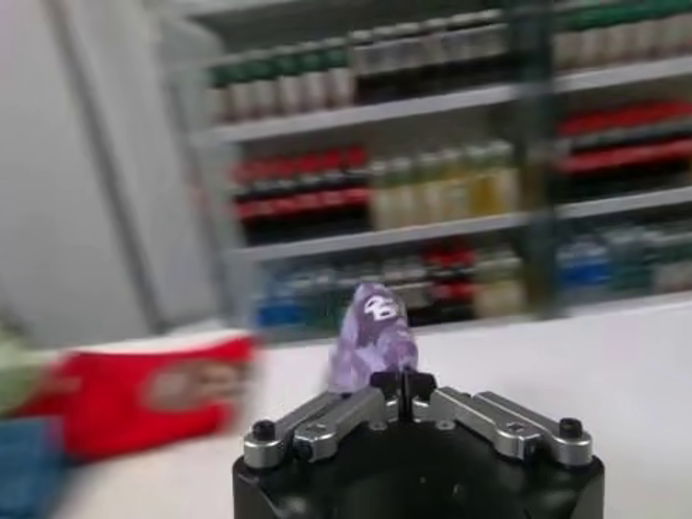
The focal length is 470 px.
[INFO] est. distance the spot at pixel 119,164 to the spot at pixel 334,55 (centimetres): 122.3
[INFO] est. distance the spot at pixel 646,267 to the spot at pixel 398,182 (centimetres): 81.3
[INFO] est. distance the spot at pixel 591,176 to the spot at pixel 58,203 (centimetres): 215.6
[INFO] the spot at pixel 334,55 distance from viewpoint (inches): 52.0
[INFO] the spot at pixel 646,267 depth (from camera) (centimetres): 137.8
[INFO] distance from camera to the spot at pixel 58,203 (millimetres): 2134
